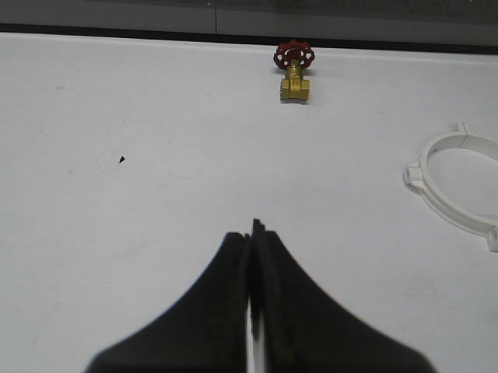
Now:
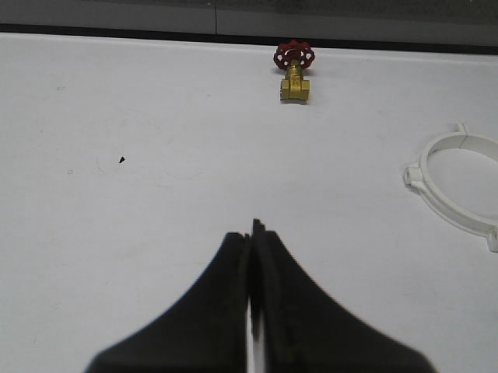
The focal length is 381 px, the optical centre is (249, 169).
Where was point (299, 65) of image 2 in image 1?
[299, 65]
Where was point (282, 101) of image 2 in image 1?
[282, 101]
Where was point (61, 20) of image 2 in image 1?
[62, 20]
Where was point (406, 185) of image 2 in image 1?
[406, 184]
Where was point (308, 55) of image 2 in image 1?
[308, 55]
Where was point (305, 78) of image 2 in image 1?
[305, 77]
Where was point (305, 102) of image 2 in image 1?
[305, 102]
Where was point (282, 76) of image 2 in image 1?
[282, 76]
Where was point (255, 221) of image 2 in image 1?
[255, 221]
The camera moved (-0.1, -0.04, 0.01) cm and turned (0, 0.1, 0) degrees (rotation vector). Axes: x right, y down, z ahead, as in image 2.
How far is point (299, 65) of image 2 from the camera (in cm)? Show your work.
Match in image 1: (299, 65)
Lens distortion: small
With the camera's turn undone = (299, 65) rotated by (0, -0.1, 0) degrees = (298, 65)
Disparity in x = 298 - 299 = -1 px, too small to triangulate
Estimated depth: about 48.5 cm
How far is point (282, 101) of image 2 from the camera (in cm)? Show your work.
Match in image 1: (282, 101)
Lens distortion: small
With the camera's turn undone = (282, 101) rotated by (0, -0.1, 0) degrees = (281, 101)
Disparity in x = 281 - 282 = -1 px, too small to triangulate
Estimated depth: about 48.1 cm
